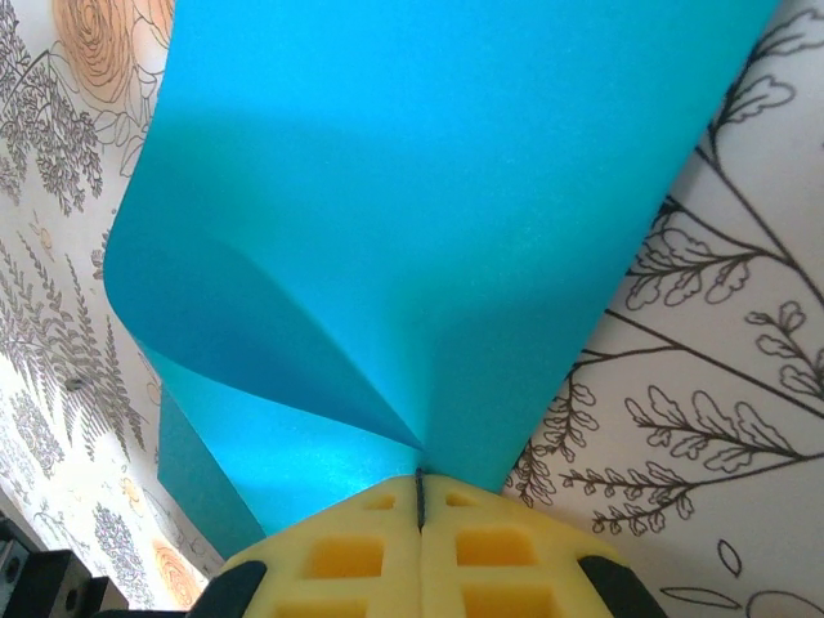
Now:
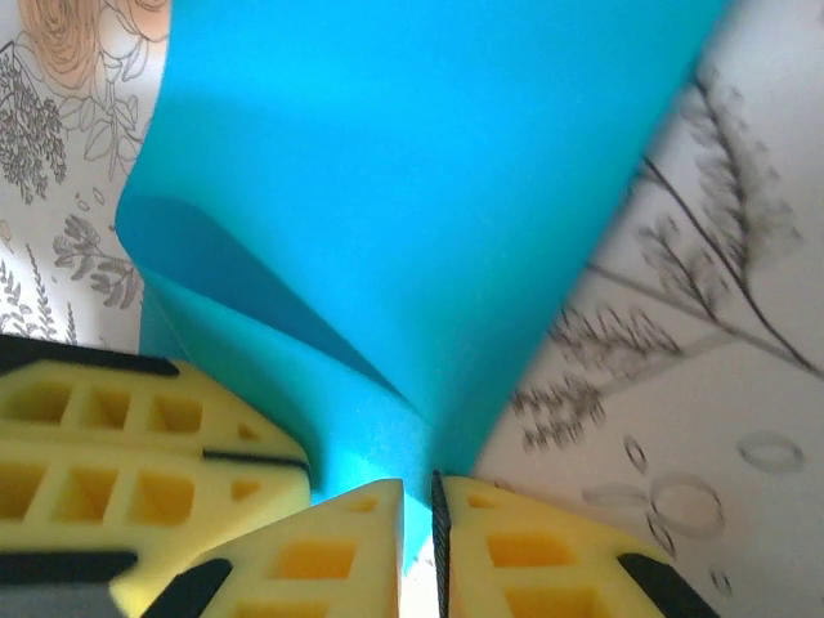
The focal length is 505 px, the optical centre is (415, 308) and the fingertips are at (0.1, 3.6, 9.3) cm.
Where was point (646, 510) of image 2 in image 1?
[739, 616]
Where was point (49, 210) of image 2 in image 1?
[87, 223]
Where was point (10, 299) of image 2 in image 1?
[52, 305]
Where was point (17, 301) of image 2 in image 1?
[58, 308]
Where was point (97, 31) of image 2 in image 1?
[131, 44]
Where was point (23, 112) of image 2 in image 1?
[60, 123]
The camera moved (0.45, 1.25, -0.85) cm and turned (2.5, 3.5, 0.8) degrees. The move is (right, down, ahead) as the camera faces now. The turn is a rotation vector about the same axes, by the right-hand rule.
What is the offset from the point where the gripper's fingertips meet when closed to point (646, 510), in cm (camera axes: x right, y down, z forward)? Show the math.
In image 1: (739, 616)
Lens distortion: small
With the camera's turn undone = (739, 616) rotated by (-2.5, -3.5, -0.8) degrees = (709, 631)
Parallax in y = 631 - 510 = 121 px
Pixels from centre = 631 - 308 = 323 px
Depth = (focal length * move down - pixels from centre * move ahead) / parallax = (505 * 1.25 - 323 * (-0.85)) / 121 = (631.25 - (-274.55)) / 121 = 905.8 / 121 = 7.5 cm
Right of the camera = (x - centre x) * depth / focal length = (646 - 415) * 7.5 / 505 = 3.4 cm
Down from the camera = (y - centre y) * depth / focal length = (510 - 308) * 7.5 / 505 = 3.0 cm
From the fingertips = (right, down, depth) - fingertips = (3.4, 3.0, 7.5) - (0.1, 3.6, 9.3) = (3.3, -0.6, -1.8) cm
Between the fingers? maybe
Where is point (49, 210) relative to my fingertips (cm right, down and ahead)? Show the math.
In image 1: (87, 223)
Lens distortion: small
With the camera's turn undone = (87, 223) rotated by (-2.5, -3.5, -0.8) degrees = (42, 247)
Parallax in y = 247 - 210 = 37 px
Pixels from centre = 247 - 308 = -61 px
Depth = (focal length * move down - pixels from centre * move ahead) / parallax = (505 * 1.25 - (-61) * (-0.85)) / 37 = (631.25 - 51.85) / 37 = 579.4 / 37 = 15.7 cm
Right of the camera: about -11.6 cm
Down from the camera: about -3.1 cm
From the fingertips = (right, down, depth) - fingertips = (-11.6, -3.1, 15.7) - (0.1, 3.6, 9.3) = (-11.7, -6.7, 6.4) cm
Between the fingers? no
